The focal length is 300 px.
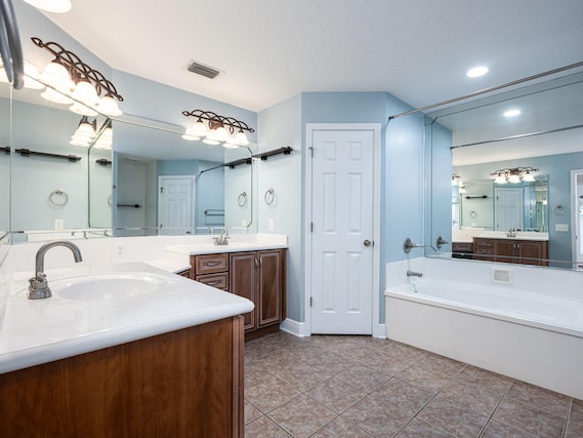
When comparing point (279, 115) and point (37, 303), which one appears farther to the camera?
point (279, 115)

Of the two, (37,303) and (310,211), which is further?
(310,211)

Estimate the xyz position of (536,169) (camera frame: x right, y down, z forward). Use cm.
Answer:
(225, -45, 264)

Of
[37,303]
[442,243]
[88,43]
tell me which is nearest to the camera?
[37,303]

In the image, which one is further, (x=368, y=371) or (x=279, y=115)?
(x=279, y=115)

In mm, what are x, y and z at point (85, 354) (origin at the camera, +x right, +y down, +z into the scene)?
(-478, 315, 709)

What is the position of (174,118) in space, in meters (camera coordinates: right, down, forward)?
(-1.09, -0.94, 2.83)

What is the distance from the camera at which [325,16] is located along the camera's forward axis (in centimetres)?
185

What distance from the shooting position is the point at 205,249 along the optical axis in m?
2.53

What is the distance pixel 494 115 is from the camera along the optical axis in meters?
2.84

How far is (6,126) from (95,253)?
3.64 feet

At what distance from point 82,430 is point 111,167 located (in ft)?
6.76

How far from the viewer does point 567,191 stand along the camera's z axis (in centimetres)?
242

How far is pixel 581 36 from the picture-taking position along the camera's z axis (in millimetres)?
1961

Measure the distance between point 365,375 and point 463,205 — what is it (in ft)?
6.95

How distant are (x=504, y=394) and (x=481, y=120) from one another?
2458 mm

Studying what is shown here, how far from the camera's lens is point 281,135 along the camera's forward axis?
125 inches

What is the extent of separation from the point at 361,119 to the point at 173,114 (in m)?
1.79

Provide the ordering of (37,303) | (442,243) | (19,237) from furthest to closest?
(442,243) > (19,237) > (37,303)

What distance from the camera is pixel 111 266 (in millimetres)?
1702

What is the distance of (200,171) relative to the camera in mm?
2966

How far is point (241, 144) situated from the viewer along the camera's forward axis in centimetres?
325

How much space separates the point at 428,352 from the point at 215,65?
3.01 metres
